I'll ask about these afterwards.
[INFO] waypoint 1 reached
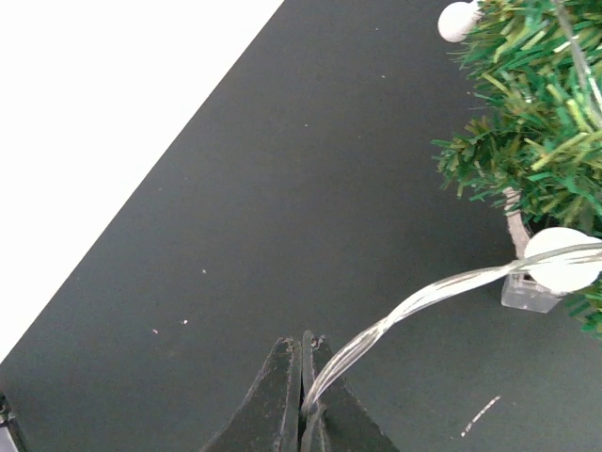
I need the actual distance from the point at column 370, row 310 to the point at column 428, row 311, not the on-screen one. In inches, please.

2.0 inches

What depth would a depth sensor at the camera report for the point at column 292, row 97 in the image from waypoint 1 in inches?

18.8 inches

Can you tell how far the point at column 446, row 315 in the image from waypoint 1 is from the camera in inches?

12.3 inches

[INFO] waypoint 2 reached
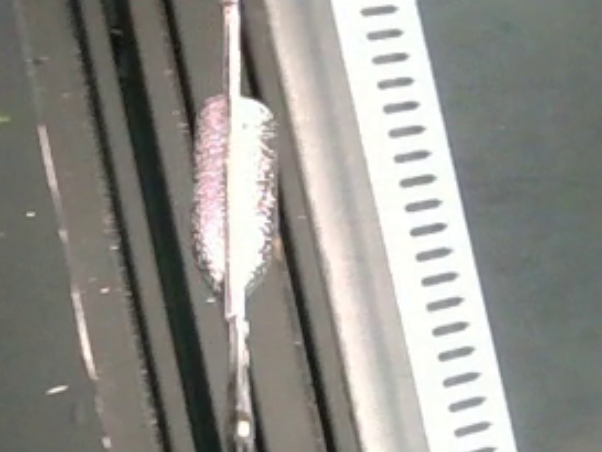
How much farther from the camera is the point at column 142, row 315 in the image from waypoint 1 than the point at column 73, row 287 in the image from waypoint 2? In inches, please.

3.7 inches

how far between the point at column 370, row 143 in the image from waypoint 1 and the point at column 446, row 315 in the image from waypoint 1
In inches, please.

7.8 inches

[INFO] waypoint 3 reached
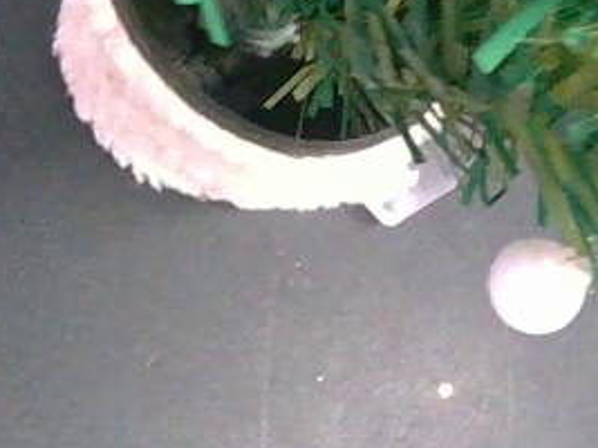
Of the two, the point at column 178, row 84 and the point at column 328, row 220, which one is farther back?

the point at column 328, row 220

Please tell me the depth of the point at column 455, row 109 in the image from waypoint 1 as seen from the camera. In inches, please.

15.2 inches

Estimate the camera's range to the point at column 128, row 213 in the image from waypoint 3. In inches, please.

9.9 inches

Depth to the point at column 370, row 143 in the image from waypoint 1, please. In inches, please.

16.0 inches

